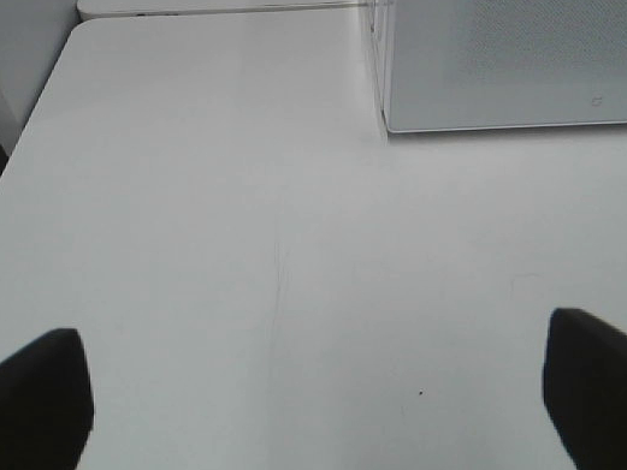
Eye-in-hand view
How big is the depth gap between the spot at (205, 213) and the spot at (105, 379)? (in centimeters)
about 9.3 cm

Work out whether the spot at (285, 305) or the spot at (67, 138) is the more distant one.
the spot at (67, 138)

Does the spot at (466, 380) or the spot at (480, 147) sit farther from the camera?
the spot at (480, 147)

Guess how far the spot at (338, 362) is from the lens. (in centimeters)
about 40.3 cm

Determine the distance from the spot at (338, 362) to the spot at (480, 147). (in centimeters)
about 24.6 cm

